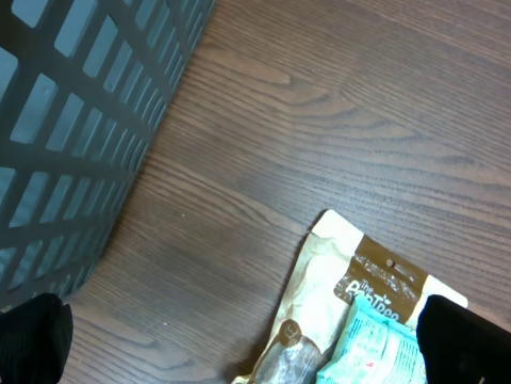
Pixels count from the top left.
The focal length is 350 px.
Input: lateral offset of the teal pouch from the gripper fingers?
A) right 0.117 m
B) left 0.117 m
Output: A) right 0.117 m
Input: Which way and how far, on each of its three axes, should the hand travel to reach the grey slatted basket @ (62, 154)?
A) left 0.083 m, then up 0.015 m, then forward 0.090 m
B) right 0.083 m, then up 0.015 m, then forward 0.090 m
Output: A) left 0.083 m, then up 0.015 m, then forward 0.090 m
Input: Estimate the left/right move needed to align the gripper with the brown-and-cream snack bag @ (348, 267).
A) left 0.104 m
B) right 0.104 m
Output: B) right 0.104 m
Input: how much further forward from the jaw tips to the brown-and-cream snack bag
A) 0.106 m
B) 0.178 m
Output: B) 0.178 m
Input: how far ahead along the gripper direction is the teal pouch
A) 0.342 m
B) 0.121 m
C) 0.171 m
D) 0.241 m
Output: B) 0.121 m
